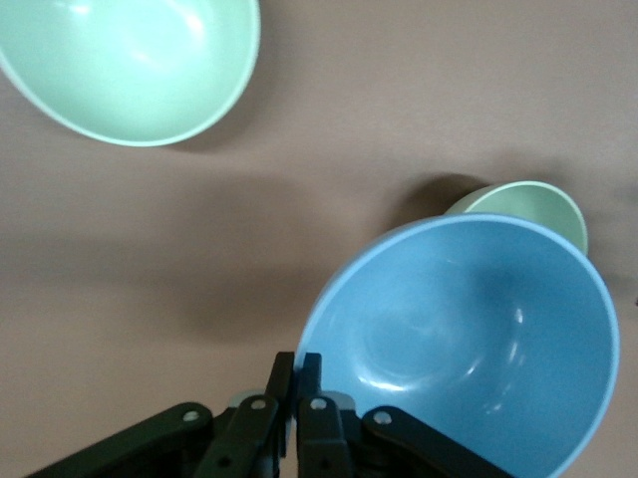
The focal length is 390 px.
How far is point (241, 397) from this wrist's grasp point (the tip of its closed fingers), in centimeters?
4.2

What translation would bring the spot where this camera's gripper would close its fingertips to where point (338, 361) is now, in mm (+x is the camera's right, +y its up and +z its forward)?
(18, 5, 20)

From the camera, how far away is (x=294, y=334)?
0.327m

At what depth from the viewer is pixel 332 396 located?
0.135m

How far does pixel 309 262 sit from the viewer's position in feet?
1.025

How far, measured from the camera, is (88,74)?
234mm

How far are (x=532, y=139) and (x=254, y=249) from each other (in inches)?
9.86

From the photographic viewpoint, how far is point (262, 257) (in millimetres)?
303

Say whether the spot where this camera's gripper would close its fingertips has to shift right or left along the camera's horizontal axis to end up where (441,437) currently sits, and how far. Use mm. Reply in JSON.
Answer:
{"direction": "right", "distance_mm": 42}

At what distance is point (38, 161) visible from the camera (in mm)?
254

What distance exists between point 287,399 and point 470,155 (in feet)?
0.855

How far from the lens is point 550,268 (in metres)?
0.154

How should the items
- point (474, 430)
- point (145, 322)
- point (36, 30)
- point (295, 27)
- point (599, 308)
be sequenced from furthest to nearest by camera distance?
point (145, 322) > point (295, 27) > point (36, 30) > point (474, 430) > point (599, 308)

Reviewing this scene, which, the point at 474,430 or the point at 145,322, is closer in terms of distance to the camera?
the point at 474,430

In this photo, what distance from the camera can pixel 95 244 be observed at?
275 millimetres

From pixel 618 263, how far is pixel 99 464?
45.5 cm

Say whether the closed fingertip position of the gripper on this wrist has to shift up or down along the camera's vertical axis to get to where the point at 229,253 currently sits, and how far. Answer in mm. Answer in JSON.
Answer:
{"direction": "up", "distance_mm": 54}

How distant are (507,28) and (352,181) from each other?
169 millimetres

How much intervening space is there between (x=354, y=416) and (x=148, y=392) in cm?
25.5

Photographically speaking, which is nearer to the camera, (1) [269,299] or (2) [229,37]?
(2) [229,37]

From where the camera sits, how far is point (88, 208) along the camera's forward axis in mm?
268

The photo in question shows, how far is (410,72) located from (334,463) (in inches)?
10.94

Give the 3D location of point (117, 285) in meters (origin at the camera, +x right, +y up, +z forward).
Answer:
(-0.153, -0.031, 0.286)

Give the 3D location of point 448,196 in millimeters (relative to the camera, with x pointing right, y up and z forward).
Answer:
(105, 39, 323)

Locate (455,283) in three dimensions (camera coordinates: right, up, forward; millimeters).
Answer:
(63, -19, 183)

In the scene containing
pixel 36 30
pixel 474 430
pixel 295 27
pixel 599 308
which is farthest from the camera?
pixel 295 27

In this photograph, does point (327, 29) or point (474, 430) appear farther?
point (327, 29)
